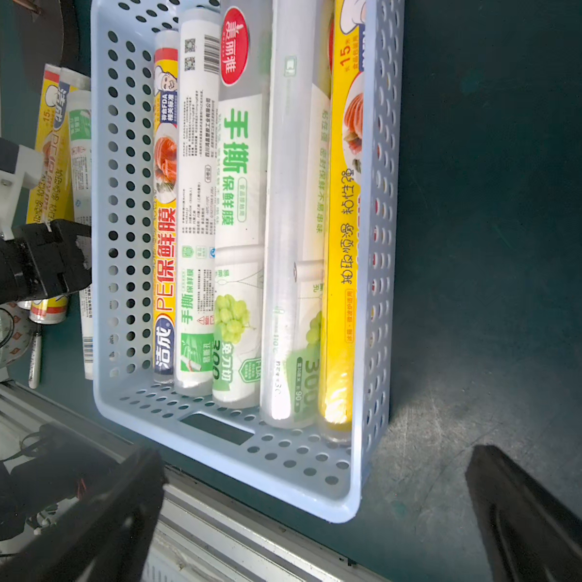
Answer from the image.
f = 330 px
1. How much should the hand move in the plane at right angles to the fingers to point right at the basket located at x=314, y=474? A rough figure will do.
0 cm to the right, 9 cm down
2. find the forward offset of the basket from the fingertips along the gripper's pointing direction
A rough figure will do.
about 7 cm
